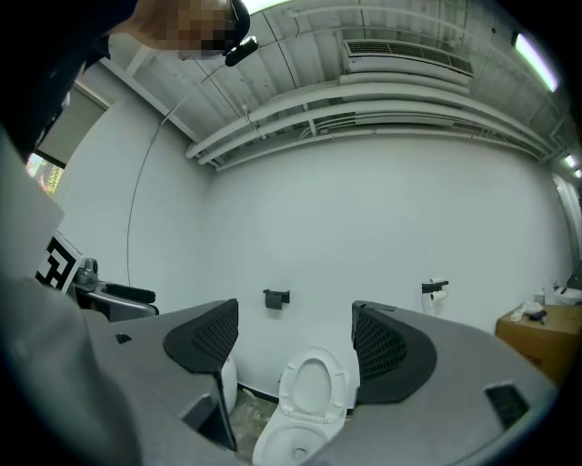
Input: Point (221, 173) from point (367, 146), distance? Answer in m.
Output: Looks like 1.830m.
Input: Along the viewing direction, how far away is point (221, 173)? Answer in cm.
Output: Depth: 169.1cm.
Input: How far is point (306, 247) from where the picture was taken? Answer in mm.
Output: Maybe 1038mm.
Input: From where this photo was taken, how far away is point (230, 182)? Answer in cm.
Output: Its depth is about 155.5cm.
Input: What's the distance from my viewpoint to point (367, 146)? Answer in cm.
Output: Roughly 108.9cm from the viewpoint.
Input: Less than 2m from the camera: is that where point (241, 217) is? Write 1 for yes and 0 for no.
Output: 1
